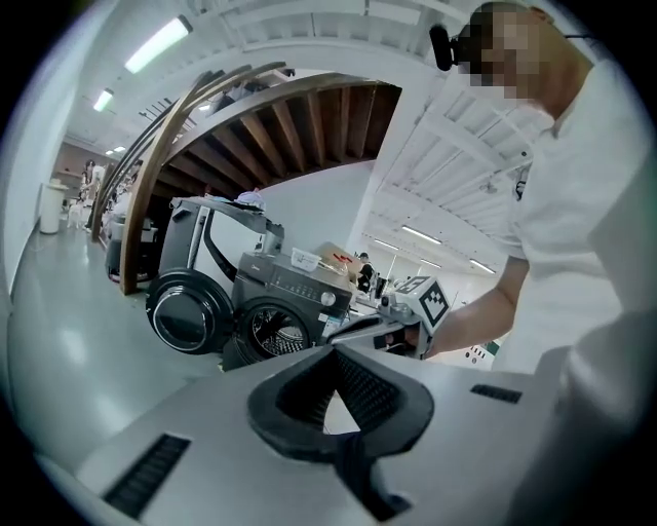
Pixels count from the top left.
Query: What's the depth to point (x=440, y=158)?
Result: It's about 145.8 centimetres away.
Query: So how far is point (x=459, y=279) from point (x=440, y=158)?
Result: About 524.0 centimetres apart.
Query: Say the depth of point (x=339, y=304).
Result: I'd say 70.9 centimetres.
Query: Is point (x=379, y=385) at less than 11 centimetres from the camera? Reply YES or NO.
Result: YES
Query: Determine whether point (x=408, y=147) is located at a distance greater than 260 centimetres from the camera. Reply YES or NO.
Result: NO
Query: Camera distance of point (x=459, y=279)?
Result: It's 482.9 centimetres away.
